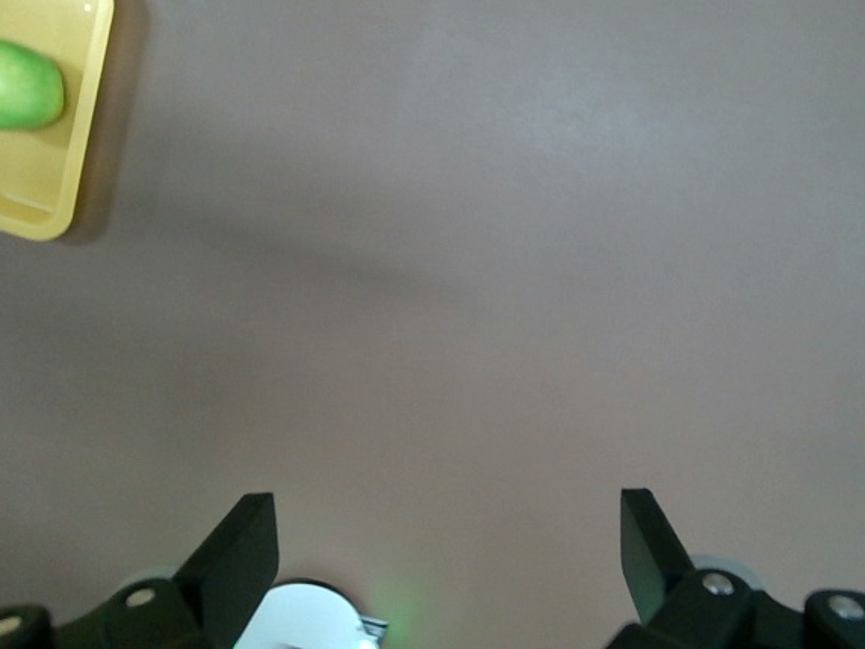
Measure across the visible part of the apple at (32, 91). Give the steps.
Physical size ≈ 6.7 cm
Edges: (32, 50), (32, 129)
Size in pixels = 129 − 50 = 79 px
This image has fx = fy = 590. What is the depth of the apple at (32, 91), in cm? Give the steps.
Depth = focal length × physical size / size in pixels = 590 × 6.7 / 79 = 50.0 cm
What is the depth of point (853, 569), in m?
0.733
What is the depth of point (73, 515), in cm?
67.2
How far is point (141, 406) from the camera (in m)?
0.640
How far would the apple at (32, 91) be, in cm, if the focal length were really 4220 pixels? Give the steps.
Depth = focal length × physical size / size in pixels = 4220 × 6.7 / 79 = 357.9 cm
